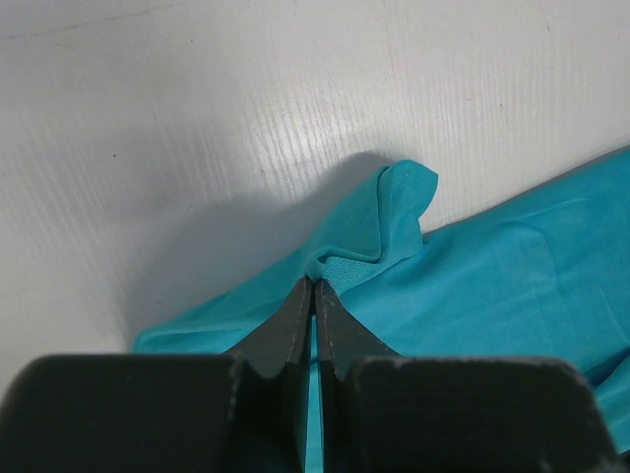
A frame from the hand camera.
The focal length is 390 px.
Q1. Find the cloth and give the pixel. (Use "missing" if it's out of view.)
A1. column 394, row 212

